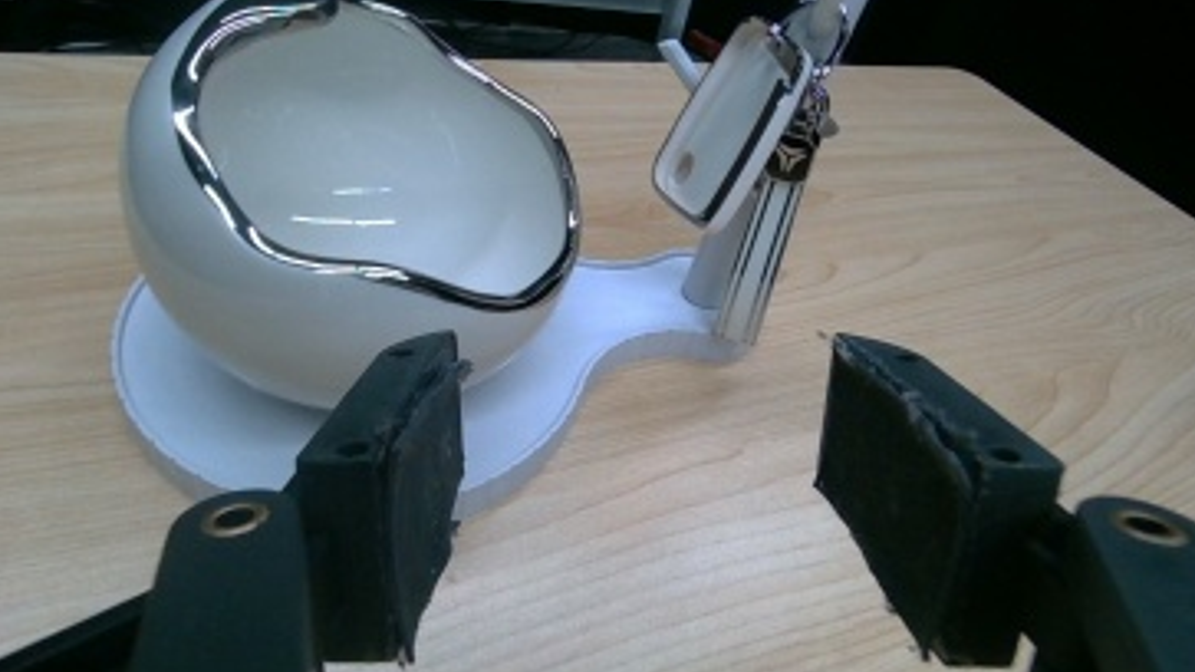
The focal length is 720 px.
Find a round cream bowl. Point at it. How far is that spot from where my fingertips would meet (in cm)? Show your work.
Where the fingertips would meet: pixel (637, 393), depth ≈ 11.4 cm
Round cream bowl: pixel (350, 179), depth ≈ 26.0 cm
Ahead = object depth - fingertip depth = 26.0 - 11.4 = 14.6 cm
Right of the fingertips ≈ -9.2 cm
Down from the fingertips ≈ -6.8 cm
Straight-line distance = √(ahead² + right² + down²) = √(14.6² + (-9.2)² + (-6.8)²) = 18.5 cm
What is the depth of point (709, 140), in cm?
24.6
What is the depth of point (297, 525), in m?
0.065
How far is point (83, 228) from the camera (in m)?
0.295
